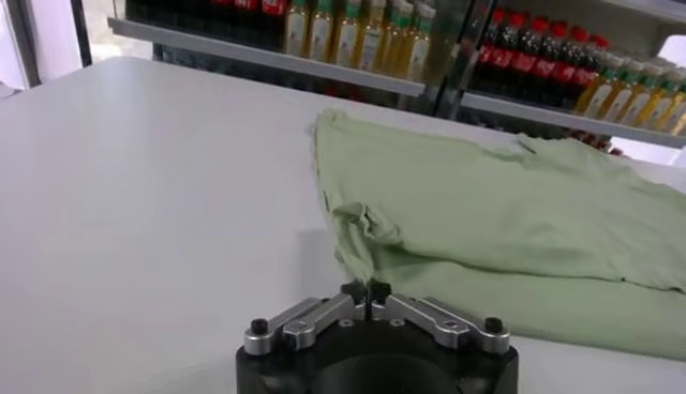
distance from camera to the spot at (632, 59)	111.2 cm.
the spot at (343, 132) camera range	43.8 cm.
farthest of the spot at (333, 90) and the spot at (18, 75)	The spot at (18, 75).
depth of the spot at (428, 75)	102.9 cm.
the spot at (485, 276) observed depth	28.4 cm.
